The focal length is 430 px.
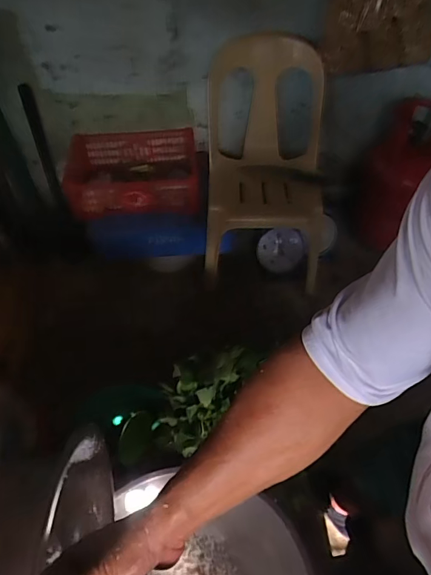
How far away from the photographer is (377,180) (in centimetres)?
146.0

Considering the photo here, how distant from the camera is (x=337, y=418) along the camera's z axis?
0.408 m

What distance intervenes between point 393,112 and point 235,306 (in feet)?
2.920

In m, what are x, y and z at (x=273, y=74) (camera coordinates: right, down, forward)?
(0.185, -0.680, 1.400)

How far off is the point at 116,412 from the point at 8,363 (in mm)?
823

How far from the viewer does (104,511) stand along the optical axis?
0.574 m

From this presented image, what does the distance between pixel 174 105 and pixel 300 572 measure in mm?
1298

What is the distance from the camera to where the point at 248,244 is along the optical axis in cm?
172.7

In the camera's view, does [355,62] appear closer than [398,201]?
Yes

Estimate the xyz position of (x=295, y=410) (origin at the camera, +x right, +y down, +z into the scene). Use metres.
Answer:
(0.075, 0.115, 0.401)

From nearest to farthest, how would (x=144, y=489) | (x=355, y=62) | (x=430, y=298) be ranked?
(x=430, y=298) < (x=144, y=489) < (x=355, y=62)

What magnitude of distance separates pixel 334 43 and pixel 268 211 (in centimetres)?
49.5

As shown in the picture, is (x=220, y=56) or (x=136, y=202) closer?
(x=220, y=56)

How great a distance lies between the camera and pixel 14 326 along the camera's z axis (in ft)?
5.924

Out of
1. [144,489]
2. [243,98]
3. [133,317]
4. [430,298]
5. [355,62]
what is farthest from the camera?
[133,317]

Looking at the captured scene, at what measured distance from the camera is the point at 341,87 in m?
1.262

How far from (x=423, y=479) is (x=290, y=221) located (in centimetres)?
111.1

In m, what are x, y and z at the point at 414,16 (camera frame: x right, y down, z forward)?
(0.504, -0.686, 1.105)

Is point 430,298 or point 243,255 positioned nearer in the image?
point 430,298

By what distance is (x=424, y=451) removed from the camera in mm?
414

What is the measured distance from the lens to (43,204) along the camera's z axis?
173.3 centimetres

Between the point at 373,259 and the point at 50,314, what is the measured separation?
133.3 cm

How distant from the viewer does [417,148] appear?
1.437 m
